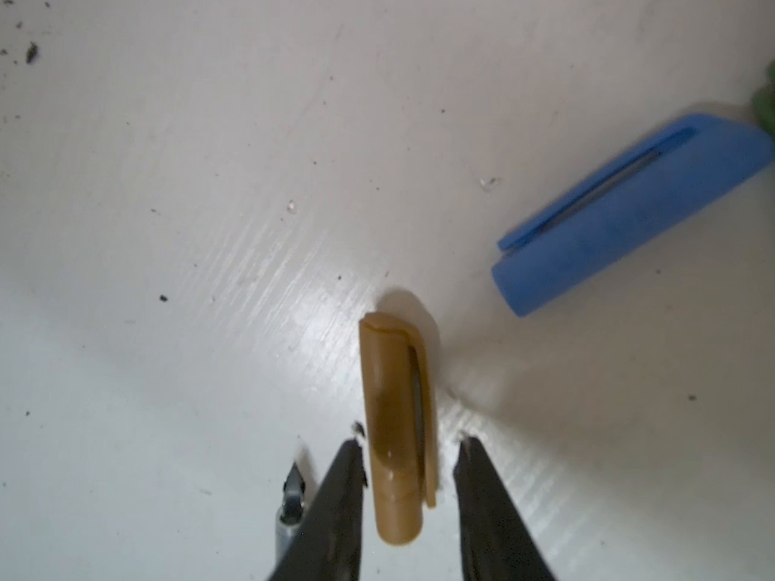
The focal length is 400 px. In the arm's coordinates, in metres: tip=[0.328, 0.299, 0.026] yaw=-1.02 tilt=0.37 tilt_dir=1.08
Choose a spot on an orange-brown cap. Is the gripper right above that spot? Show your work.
Orange-brown cap: at (395, 431)
Where the gripper would land: (411, 438)
Gap right in the image ≈ -0.004 m
Gap up in the image ≈ 0.001 m
Image right, in the arm's axes = (cos(yaw), sin(yaw)) = (cos(-1.02), sin(-1.02)) = (0.523, -0.852)
Image up, in the arm's axes = (-sin(yaw), cos(yaw)) = (0.852, 0.523)
Move = gap right × image right + gap up × image up = -0.004 × (0.523, -0.852) + 0.001 × (0.852, 0.523) = (-0.001, 0.004) m
Goal = tip + move = (0.328, 0.299) + (-0.001, 0.004) = (0.327, 0.303) m
Distance to move = √((-0.001)² + 0.004²) = 0.004 m
Lined up (within 0.02 m)? 0.004 < 0.02, so yes
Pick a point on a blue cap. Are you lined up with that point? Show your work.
Blue cap: at (630, 213)
Where the gripper would land: (411, 438)
Gap right in the image ≈ 0.047 m
Gap up in the image ≈ 0.055 m
Image right, in the arm's axes = (cos(yaw), sin(yaw)) = (cos(-1.02), sin(-1.02)) = (0.523, -0.852)
Image up, in the arm's axes = (-sin(yaw), cos(yaw)) = (0.852, 0.523)
Move = gap right × image right + gap up × image up = 0.047 × (0.523, -0.852) + 0.055 × (0.852, 0.523) = (0.071, -0.011) m
Goal = tip + move = (0.328, 0.299) + (0.071, -0.011) = (0.399, 0.288) m
Distance to move = √(0.071² + (-0.011)²) = 0.072 m
Lined up (within 0.02 m)? 0.072 ≥ 0.02, so no
